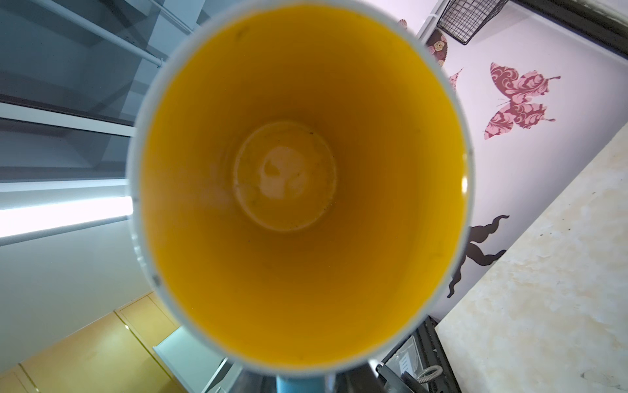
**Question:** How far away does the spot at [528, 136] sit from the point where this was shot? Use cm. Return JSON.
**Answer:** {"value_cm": 54.5}

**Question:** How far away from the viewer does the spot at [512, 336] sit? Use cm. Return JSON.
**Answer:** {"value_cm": 38.5}

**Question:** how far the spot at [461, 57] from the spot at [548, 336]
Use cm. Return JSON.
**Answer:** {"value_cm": 58.4}

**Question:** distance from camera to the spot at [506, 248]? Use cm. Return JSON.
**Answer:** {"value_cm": 56.8}

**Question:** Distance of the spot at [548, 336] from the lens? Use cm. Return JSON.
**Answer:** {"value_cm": 33.9}

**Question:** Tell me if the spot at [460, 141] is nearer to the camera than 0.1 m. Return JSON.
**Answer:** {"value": true}

